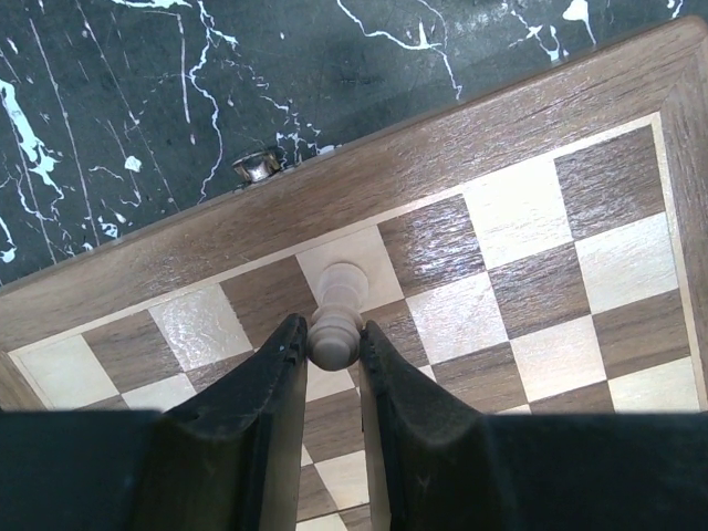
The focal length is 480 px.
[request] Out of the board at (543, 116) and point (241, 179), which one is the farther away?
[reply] point (241, 179)
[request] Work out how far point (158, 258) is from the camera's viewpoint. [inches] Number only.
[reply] 6.7
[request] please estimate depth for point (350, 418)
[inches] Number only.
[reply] 7.6
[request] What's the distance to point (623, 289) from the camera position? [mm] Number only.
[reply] 171
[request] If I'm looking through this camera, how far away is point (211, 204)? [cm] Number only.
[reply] 17.0
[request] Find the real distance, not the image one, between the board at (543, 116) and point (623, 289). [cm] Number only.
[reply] 6.9
